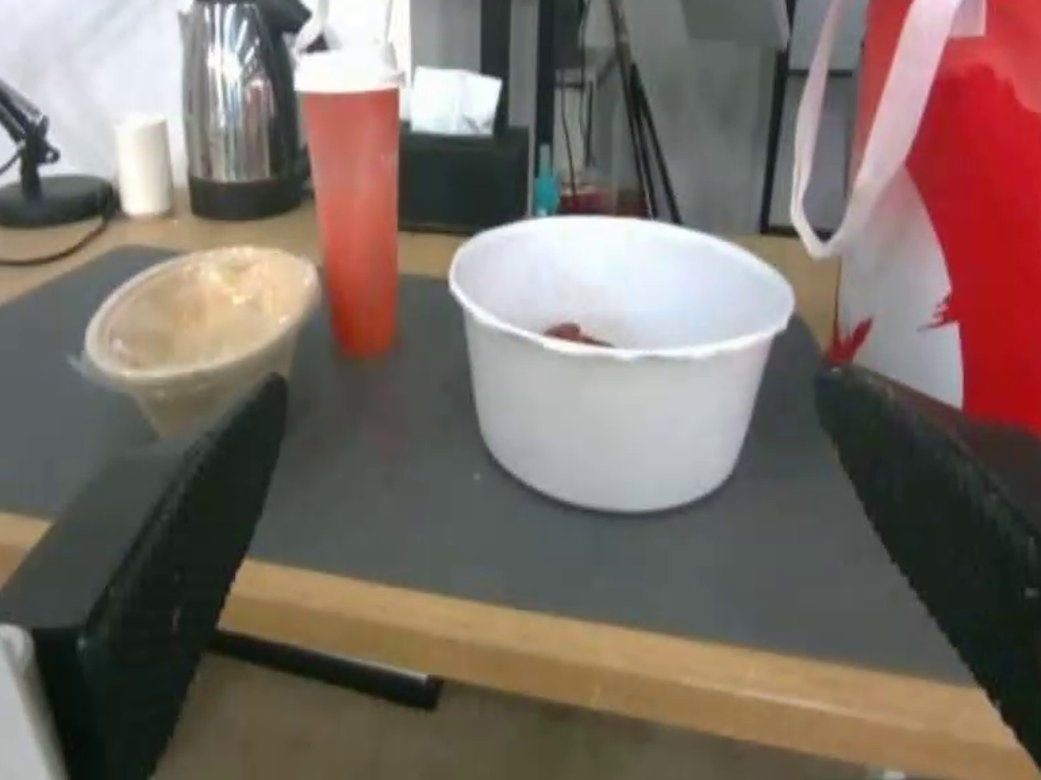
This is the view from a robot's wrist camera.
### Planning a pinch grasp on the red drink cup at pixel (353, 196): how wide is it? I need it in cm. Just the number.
6.7

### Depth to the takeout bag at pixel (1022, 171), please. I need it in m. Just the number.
0.320

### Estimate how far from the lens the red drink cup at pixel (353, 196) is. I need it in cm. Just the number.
52.7

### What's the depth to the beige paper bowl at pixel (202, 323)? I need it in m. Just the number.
0.530

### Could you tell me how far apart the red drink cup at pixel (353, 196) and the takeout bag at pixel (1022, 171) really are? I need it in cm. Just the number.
42.8

